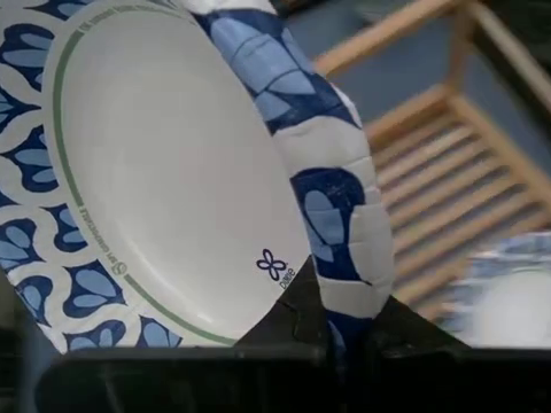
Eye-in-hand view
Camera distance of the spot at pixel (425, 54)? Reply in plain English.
Its depth is about 0.509 meters.

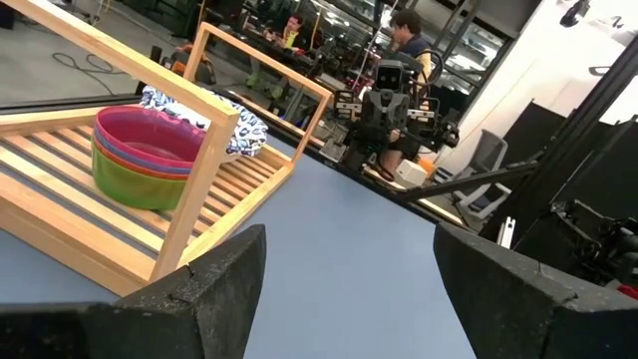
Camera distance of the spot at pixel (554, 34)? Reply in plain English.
Its depth is about 4.232 meters.

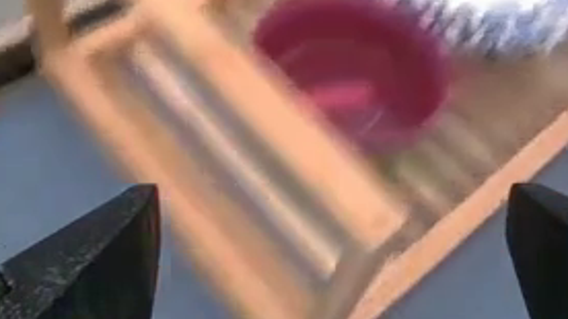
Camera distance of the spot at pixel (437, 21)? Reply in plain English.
Its depth is about 0.435 meters.

